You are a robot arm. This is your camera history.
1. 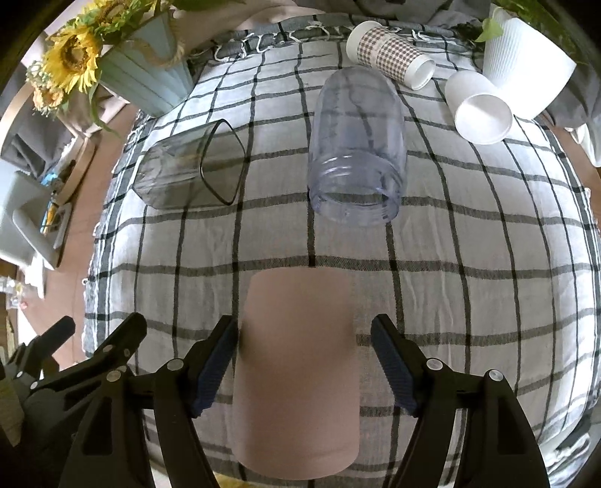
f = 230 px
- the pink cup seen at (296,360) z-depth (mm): 99
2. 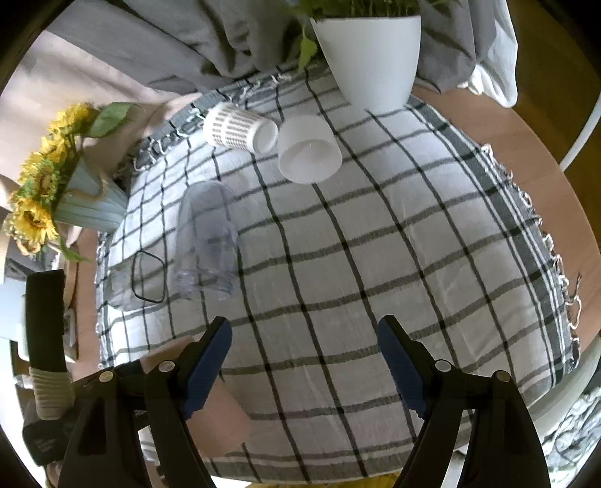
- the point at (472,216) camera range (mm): 197
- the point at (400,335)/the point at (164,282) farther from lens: point at (164,282)
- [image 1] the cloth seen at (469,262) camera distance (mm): 145
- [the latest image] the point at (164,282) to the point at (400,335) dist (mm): 302
